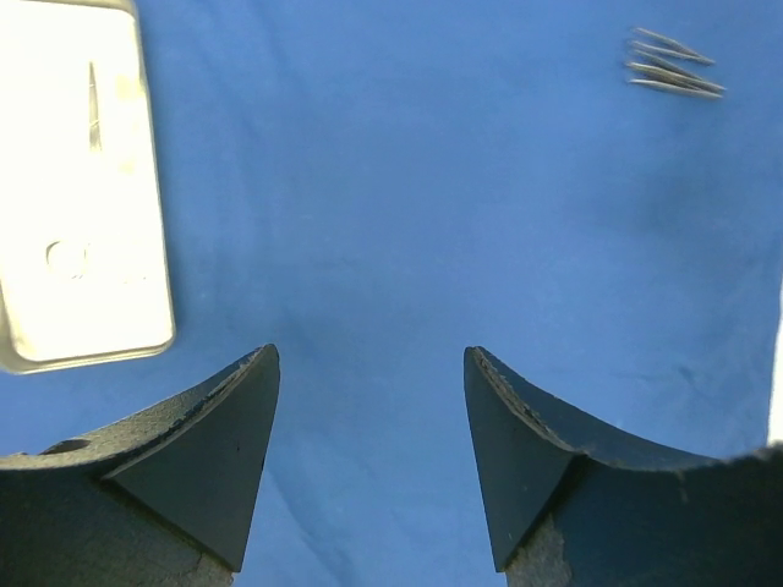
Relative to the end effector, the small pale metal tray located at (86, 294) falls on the left.
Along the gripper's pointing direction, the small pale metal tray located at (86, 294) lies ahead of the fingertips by 3.7 inches.
